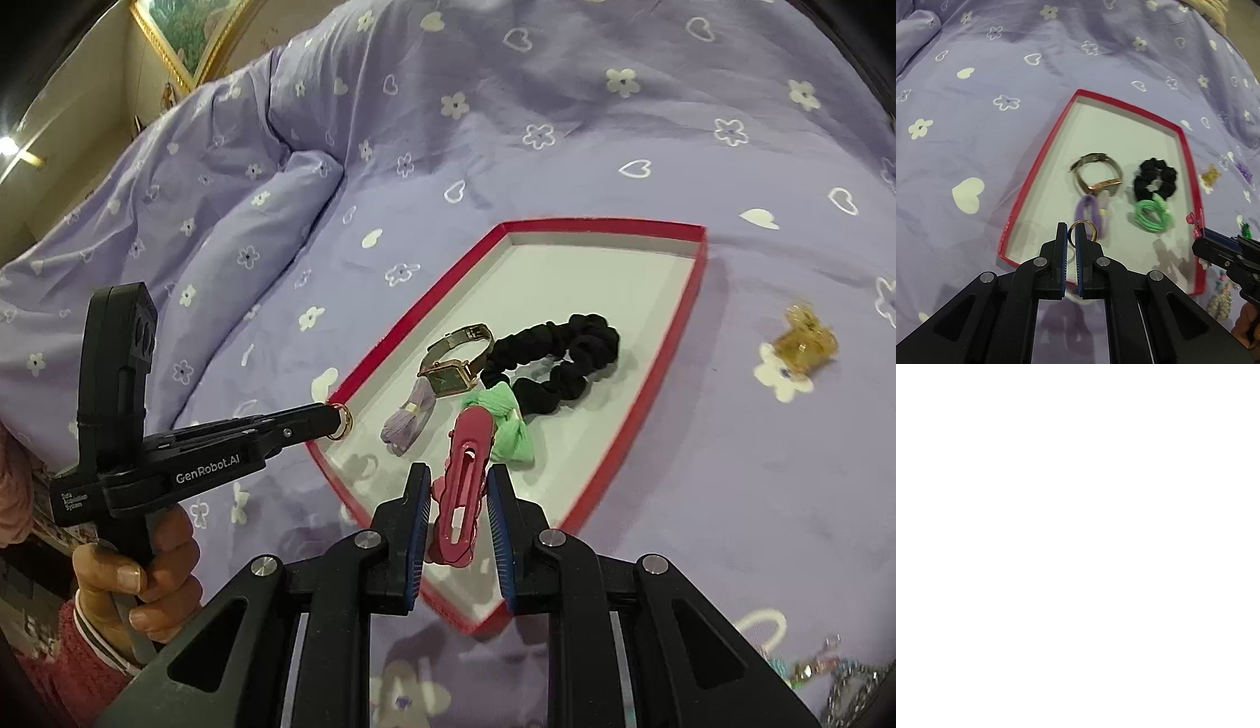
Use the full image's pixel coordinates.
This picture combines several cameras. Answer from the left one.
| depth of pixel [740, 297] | 16.8 cm |
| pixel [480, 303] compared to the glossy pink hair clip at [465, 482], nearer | The glossy pink hair clip at [465, 482] |
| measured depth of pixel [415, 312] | 30.2 cm |
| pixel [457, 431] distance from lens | 12.8 cm |
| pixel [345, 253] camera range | 49.2 cm |
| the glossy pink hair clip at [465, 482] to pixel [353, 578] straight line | 6.3 cm |
